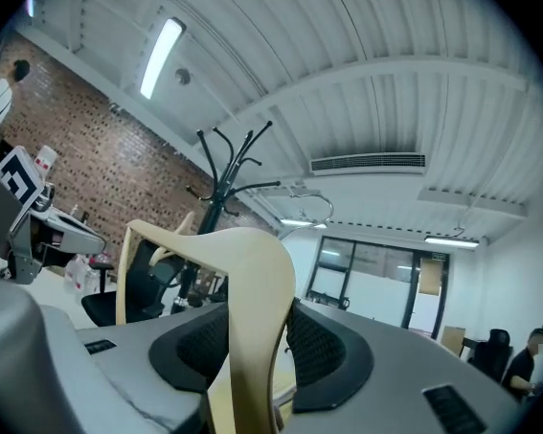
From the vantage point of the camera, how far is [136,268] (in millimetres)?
1010

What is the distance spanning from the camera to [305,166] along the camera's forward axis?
272.4 cm

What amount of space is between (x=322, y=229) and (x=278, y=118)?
12.866 ft

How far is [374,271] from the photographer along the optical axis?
11.951 feet

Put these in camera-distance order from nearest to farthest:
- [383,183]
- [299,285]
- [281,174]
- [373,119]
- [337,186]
[373,119], [383,183], [337,186], [281,174], [299,285]

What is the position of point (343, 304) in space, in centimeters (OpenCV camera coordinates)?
(129.9, 150.9, 218.2)

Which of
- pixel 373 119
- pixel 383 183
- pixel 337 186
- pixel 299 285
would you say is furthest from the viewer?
pixel 299 285

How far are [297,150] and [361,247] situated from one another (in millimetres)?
3617

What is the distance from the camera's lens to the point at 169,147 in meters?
2.31

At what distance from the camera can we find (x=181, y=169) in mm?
2577

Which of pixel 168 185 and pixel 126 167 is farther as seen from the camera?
pixel 168 185

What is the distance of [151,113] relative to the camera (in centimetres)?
191.8

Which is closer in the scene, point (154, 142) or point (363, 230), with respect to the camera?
point (154, 142)

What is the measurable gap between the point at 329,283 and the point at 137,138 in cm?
600.3

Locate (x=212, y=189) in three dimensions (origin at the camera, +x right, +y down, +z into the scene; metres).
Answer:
(-1.403, -0.677, 3.229)

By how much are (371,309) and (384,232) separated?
7.208 feet

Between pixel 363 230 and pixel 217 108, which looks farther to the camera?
pixel 363 230

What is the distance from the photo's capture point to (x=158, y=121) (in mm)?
2059

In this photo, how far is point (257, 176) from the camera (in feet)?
11.77

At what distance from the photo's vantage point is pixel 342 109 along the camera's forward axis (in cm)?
152.6

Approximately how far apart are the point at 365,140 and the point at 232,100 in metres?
2.02

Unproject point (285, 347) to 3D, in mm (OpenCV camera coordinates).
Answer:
(340, 2497, 2183)

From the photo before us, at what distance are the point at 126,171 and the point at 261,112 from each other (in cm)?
246.3
